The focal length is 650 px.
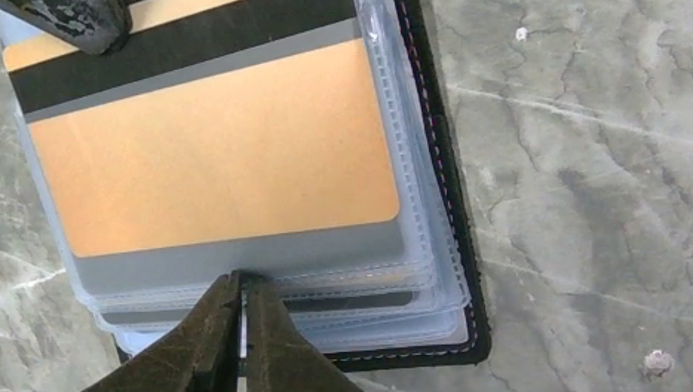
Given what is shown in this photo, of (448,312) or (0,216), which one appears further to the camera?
(0,216)

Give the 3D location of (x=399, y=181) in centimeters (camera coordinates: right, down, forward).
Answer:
(1.0, -0.3, 13.2)

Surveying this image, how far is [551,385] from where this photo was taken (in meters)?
0.152

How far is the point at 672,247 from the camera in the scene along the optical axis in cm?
13.5

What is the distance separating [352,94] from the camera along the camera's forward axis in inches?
4.99

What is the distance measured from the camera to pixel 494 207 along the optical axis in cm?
14.2

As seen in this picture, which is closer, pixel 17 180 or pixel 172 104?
pixel 172 104

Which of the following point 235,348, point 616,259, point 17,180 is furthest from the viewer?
point 17,180

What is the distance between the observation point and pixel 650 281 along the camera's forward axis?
13.8 centimetres

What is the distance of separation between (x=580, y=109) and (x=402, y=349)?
6.5cm

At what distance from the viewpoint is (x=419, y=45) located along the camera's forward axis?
0.434ft

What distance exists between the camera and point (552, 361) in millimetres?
150

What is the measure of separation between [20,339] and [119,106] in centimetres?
10.5

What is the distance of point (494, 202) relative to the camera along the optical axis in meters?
0.141

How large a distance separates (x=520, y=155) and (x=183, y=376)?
0.276 feet

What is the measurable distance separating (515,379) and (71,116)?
11.9cm

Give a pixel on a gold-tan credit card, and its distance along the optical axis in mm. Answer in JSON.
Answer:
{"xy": [212, 146], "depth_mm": 136}

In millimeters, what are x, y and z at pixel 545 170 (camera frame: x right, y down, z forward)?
(40, -5, 136)
